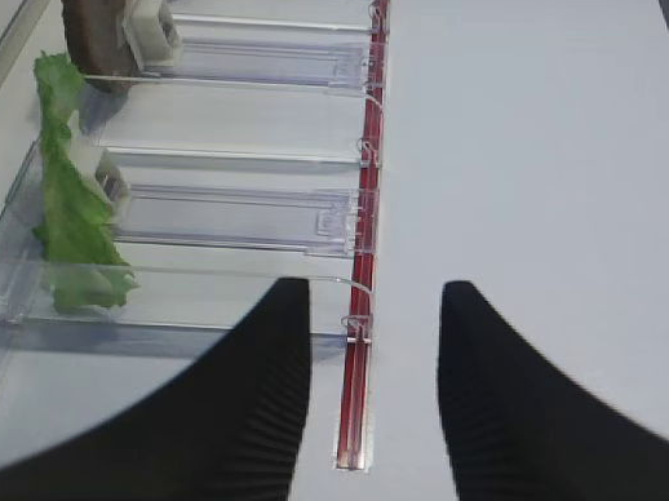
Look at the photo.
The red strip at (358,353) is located 18.2 centimeters from the end effector's fingertips.
